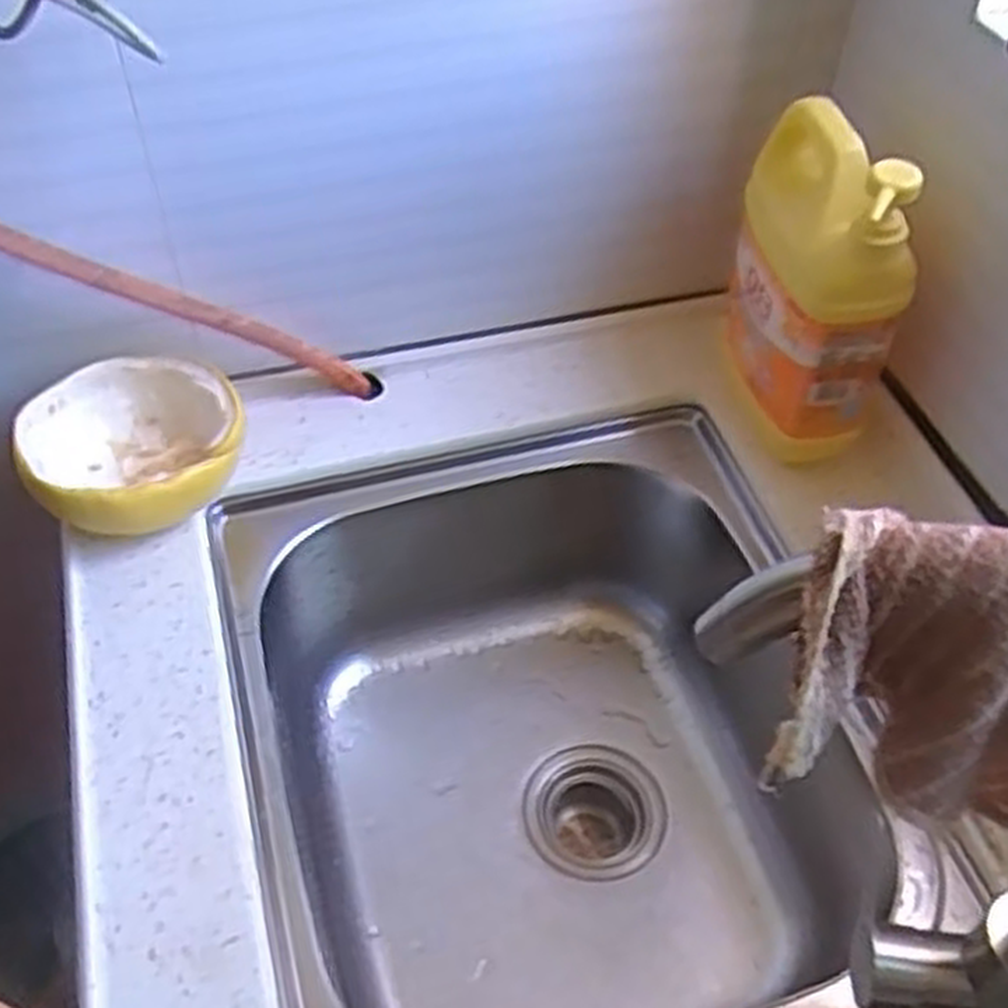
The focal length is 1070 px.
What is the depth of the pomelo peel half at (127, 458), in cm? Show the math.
Edge pixels: (10, 443), (244, 443)
Physical size ≈ 16.5 cm
Size in the image = 244 - 10 = 234 px
Distance from the camera = focal length · physical size / size in the image = 1070 · 16.5 / 234 = 75.4 cm
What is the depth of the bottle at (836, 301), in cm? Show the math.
Edge pixels: (839, 106), (784, 461)
Physical size ≈ 23.8 cm
Size in the image = √((839 - 784)² + (461 - 106)²) = 359 px
Distance from the camera = focal length · physical size / size in the image = 1070 · 23.8 / 359 = 70.9 cm
